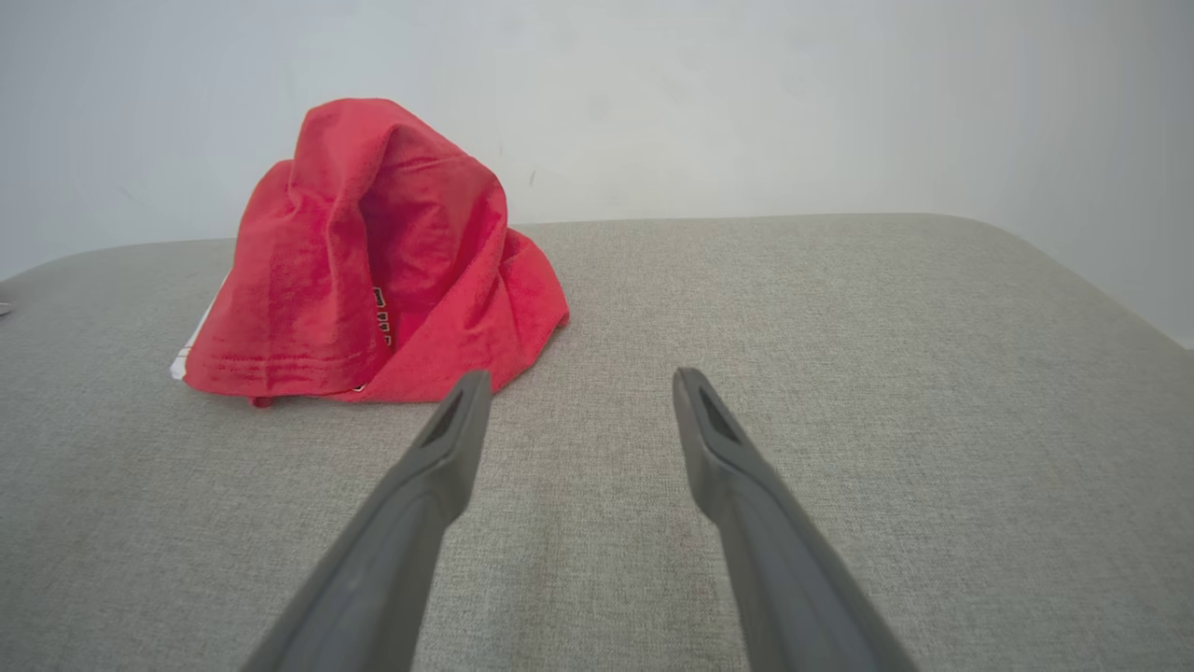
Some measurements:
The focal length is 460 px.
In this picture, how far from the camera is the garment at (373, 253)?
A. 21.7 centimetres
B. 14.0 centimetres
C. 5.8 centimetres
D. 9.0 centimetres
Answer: A
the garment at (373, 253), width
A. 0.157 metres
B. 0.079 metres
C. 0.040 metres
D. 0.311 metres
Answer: A
